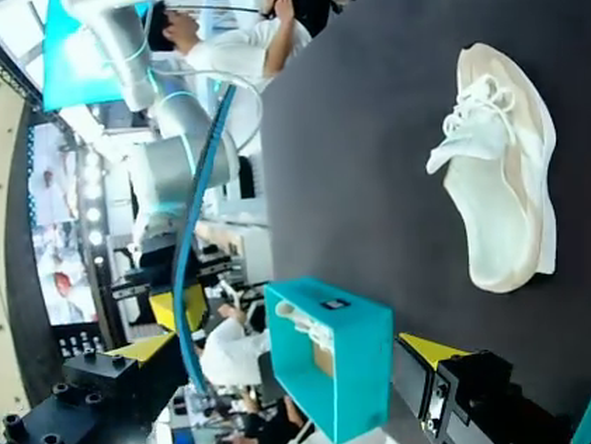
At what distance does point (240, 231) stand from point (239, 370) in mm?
1554

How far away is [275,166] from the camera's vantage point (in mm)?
993

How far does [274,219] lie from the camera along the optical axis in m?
1.06

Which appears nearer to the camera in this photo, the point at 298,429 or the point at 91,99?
the point at 91,99

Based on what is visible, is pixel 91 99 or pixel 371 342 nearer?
pixel 371 342

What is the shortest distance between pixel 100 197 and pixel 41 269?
1981mm

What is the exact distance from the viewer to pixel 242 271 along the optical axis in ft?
8.90

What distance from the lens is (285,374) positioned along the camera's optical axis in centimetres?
81.8

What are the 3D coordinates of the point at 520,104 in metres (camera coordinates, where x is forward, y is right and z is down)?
(0.229, 0.237, -0.124)

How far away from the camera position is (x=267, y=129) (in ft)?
3.36

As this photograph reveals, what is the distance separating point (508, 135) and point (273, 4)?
1417 millimetres

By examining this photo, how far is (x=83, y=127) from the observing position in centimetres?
445.6

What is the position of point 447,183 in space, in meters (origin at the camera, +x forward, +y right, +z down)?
(0.276, 0.156, -0.040)

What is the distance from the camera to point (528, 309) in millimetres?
282

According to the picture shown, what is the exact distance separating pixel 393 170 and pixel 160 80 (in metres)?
0.45

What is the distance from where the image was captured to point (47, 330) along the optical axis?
13.465ft

